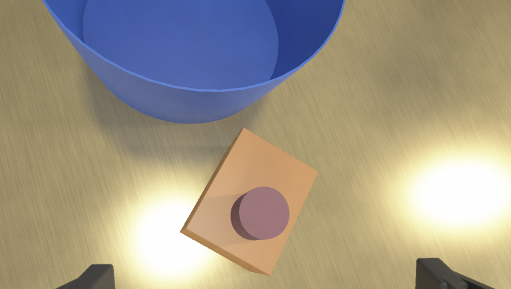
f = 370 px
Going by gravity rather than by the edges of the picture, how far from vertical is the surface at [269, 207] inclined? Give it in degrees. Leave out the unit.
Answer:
90
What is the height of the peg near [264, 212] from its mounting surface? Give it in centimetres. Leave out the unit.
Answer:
2.6
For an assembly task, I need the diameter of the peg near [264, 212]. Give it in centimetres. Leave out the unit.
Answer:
3.1
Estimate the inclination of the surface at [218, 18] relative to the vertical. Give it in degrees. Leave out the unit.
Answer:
90
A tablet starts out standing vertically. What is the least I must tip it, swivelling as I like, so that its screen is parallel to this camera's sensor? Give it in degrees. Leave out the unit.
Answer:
69
